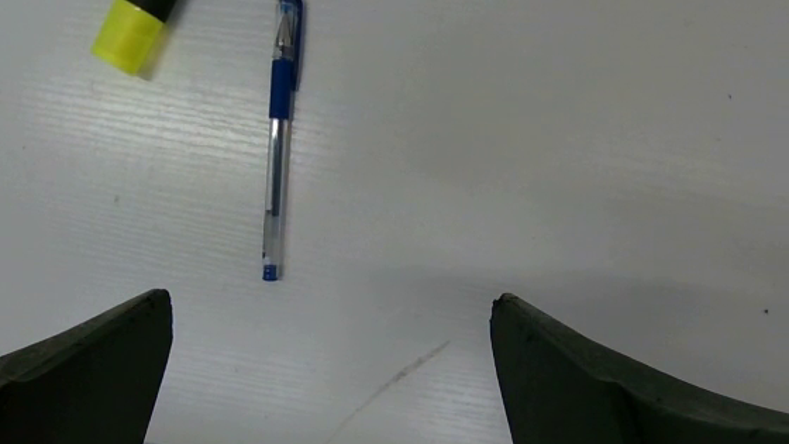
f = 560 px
is it lined up with the blue pen at (x=278, y=131) within 2 inches or not
Write 1 for yes and 0 for no. -> 0
how much further does the gripper need to advance to be level with the blue pen at (x=278, y=131)
(Unit: inches) Number only. -> 5.5
